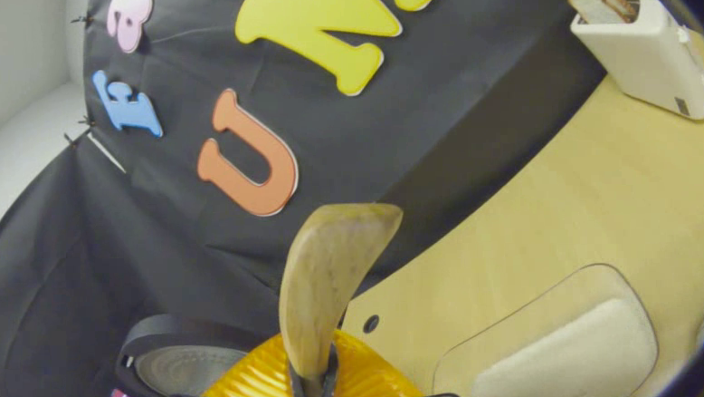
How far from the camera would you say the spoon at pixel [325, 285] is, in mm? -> The depth is 91 mm.
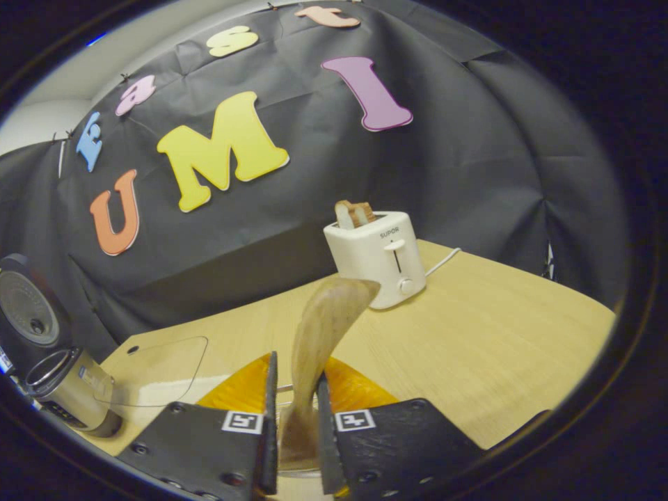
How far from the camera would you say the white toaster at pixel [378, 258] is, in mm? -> The depth is 392 mm.
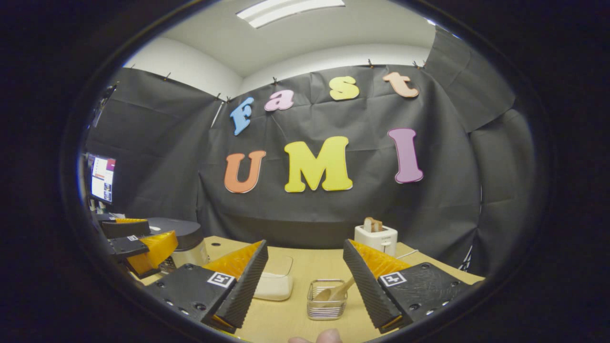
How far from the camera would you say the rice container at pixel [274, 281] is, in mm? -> The depth is 352 mm.
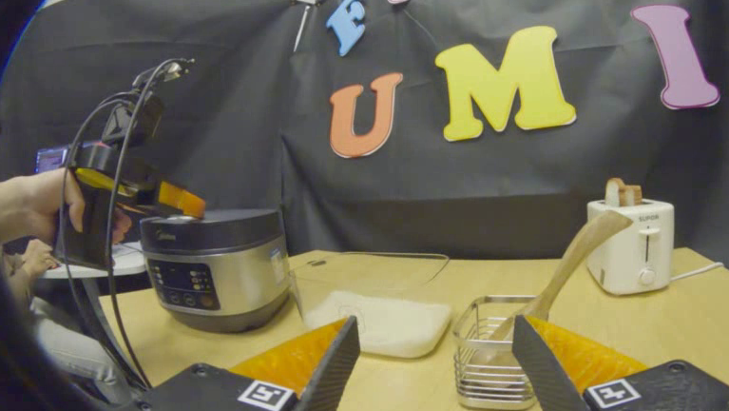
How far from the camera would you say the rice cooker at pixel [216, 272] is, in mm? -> The depth is 410 mm.
